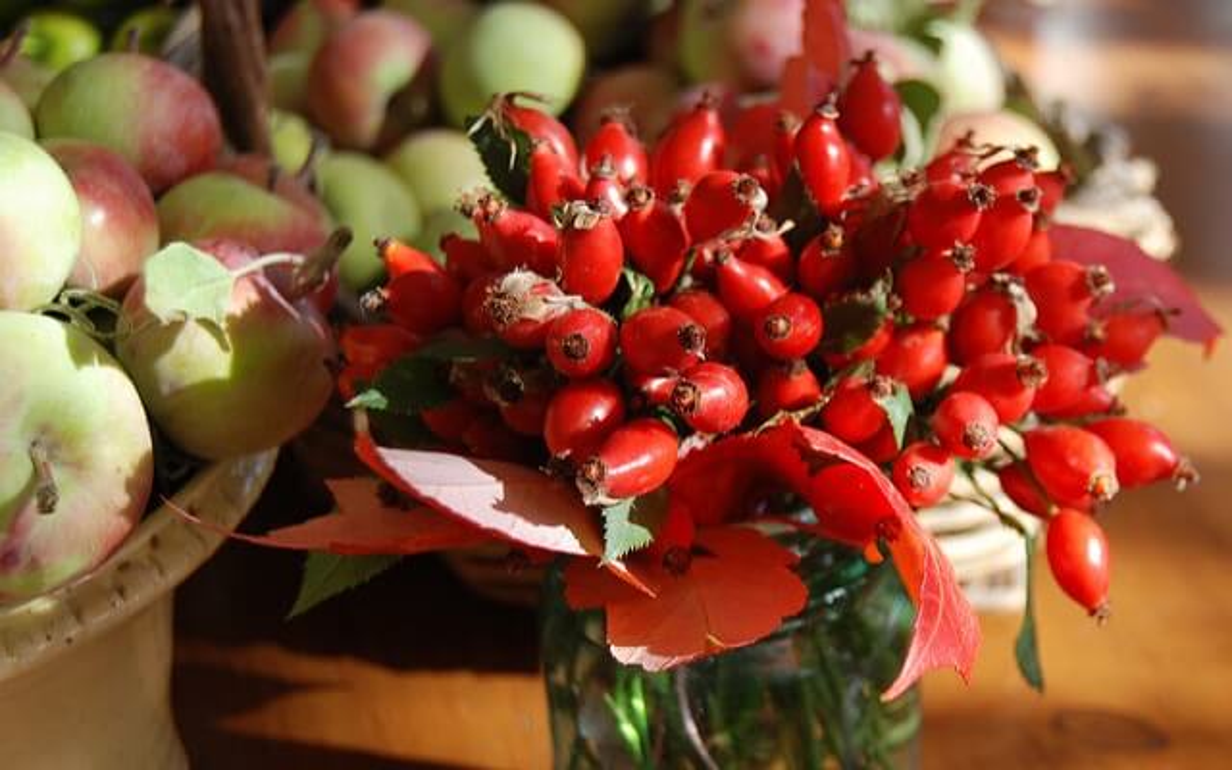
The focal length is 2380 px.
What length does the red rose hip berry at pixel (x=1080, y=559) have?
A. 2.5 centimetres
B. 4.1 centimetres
A
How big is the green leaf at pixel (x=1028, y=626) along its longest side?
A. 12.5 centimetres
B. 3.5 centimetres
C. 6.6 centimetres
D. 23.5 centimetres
B
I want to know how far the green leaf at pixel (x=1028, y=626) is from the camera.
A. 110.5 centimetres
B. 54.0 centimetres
B
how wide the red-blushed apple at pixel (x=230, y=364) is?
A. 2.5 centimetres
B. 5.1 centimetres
B
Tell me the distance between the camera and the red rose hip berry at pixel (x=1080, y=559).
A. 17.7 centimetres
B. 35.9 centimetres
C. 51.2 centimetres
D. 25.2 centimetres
C
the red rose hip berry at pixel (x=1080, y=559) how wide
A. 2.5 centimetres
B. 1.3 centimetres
B
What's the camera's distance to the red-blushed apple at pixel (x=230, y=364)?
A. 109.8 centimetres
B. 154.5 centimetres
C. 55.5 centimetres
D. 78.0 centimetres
C
